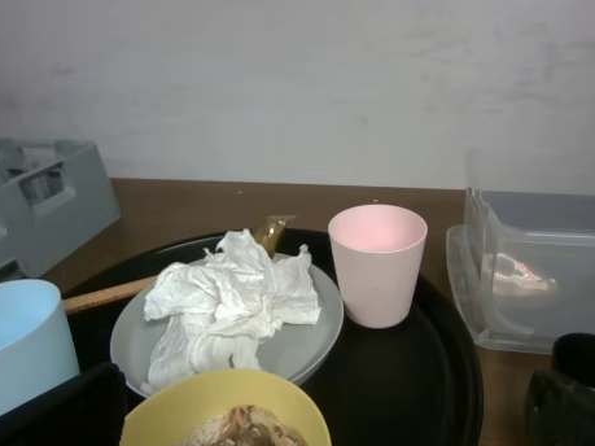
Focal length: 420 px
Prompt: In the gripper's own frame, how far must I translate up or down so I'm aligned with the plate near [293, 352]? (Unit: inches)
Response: 5.9 inches down

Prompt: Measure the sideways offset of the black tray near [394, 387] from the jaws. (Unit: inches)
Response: 2.0 inches to the right

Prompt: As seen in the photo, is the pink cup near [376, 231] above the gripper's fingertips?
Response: yes

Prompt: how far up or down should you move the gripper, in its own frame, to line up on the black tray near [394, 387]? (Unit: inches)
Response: 6.1 inches down

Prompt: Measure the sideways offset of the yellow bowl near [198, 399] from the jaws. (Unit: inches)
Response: 3.0 inches to the left

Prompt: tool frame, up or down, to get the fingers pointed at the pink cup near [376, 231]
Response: down

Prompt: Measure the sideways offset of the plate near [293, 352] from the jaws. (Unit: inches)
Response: 1.0 inches to the left

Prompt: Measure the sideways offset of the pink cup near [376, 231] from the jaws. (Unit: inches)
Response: 1.8 inches to the right

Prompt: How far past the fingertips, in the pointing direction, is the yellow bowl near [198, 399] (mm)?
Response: roughly 117 millimeters

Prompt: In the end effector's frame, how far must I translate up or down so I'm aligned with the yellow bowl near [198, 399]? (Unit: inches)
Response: 5.0 inches down

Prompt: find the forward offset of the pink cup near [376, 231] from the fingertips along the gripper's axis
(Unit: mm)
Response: roughly 263 millimeters

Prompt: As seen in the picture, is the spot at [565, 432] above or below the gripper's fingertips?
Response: below

